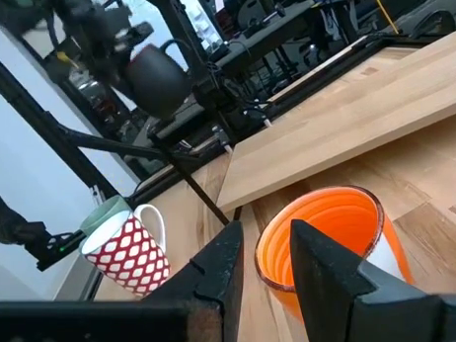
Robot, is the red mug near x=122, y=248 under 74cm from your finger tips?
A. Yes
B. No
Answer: A.
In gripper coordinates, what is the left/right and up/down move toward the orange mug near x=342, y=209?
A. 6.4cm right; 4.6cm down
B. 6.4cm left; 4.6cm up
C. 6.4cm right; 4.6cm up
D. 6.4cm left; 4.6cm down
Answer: A.
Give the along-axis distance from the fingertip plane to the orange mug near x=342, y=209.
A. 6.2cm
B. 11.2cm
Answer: B.
